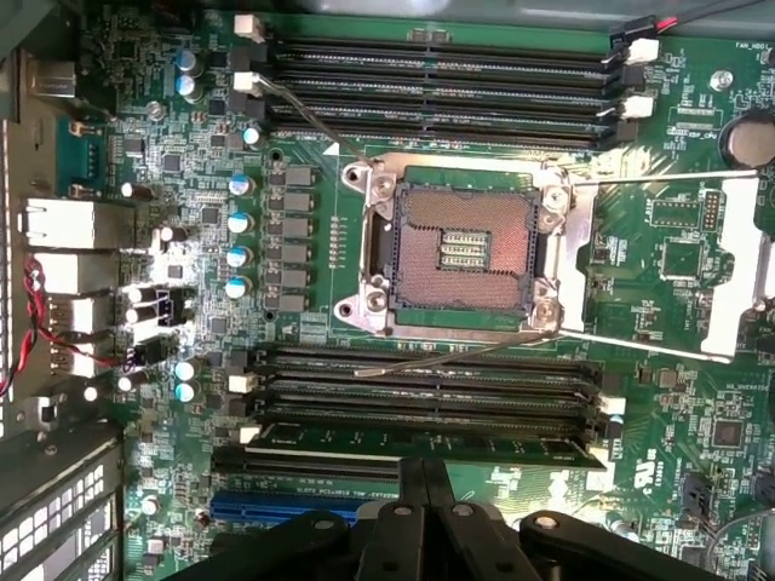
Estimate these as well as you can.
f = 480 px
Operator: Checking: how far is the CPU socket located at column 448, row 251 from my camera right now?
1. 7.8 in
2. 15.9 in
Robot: 1
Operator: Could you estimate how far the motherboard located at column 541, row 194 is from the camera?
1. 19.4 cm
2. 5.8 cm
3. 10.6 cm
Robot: 1
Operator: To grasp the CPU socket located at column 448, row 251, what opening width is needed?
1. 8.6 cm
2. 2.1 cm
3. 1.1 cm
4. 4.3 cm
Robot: 1
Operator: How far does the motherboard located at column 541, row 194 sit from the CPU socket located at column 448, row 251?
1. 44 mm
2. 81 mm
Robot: 1
